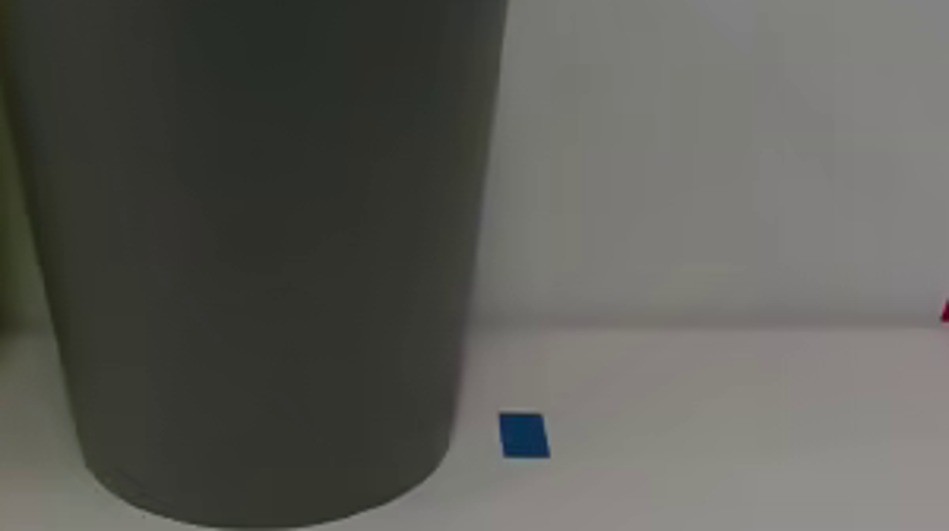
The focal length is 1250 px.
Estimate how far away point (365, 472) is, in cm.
45.9
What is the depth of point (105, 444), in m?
0.47
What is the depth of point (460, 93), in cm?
41.2
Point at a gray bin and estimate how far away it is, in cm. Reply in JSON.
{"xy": [251, 162], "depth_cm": 38.9}
